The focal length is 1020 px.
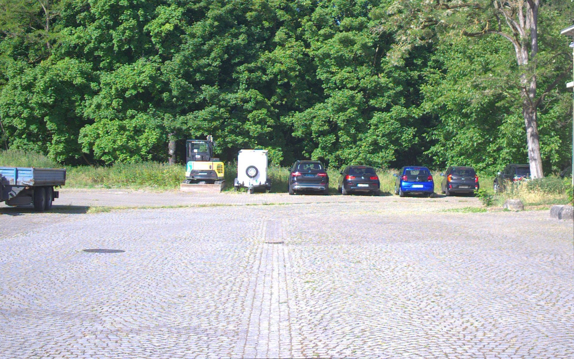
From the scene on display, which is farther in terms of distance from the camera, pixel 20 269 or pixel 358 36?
pixel 358 36

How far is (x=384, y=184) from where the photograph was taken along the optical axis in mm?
48229

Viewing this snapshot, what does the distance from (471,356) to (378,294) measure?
162 inches

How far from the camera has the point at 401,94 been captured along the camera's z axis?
60699mm

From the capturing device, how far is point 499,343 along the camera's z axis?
28.6 ft

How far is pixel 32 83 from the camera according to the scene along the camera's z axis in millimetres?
60142

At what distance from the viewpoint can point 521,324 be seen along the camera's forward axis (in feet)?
31.5

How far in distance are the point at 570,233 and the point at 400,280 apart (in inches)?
377

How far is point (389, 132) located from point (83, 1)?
2043cm

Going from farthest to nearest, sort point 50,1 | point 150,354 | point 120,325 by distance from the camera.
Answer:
1. point 50,1
2. point 120,325
3. point 150,354

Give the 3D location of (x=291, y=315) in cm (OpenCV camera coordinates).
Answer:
(6, 145, 1070)

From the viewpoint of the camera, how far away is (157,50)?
6150cm

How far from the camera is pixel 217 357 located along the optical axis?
8240mm

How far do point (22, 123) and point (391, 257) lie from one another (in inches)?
1874

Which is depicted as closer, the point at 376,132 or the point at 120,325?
the point at 120,325

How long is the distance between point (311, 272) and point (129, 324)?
5.68m

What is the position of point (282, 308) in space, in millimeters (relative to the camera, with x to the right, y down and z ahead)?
(-25, 1455, 11346)

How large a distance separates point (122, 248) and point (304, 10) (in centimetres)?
4591

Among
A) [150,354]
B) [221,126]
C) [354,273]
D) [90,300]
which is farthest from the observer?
[221,126]

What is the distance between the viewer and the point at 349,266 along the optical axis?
15.9 m

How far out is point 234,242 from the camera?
2117cm

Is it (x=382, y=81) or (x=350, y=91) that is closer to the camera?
(x=382, y=81)

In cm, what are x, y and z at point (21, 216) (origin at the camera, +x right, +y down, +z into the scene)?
(-765, 117, 2976)
